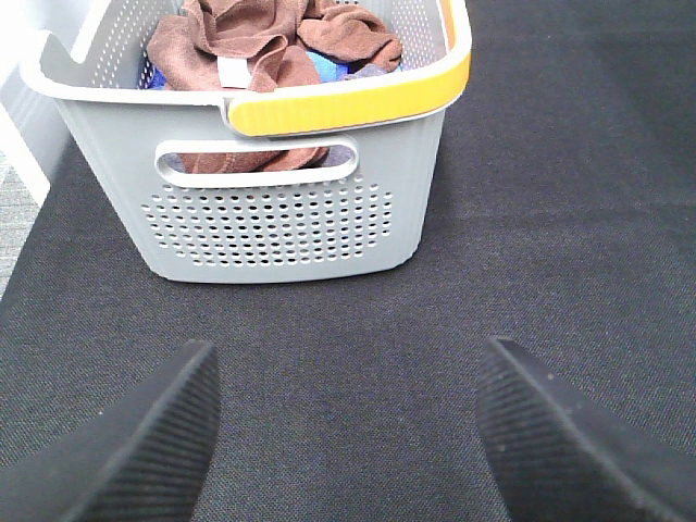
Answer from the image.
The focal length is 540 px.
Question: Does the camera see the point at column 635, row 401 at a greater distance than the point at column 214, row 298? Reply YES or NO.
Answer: NO

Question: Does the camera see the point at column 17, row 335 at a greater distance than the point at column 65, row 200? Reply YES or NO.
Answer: NO

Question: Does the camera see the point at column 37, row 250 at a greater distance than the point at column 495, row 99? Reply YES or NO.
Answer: NO

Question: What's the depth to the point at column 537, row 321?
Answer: Roughly 0.405 m from the viewpoint.

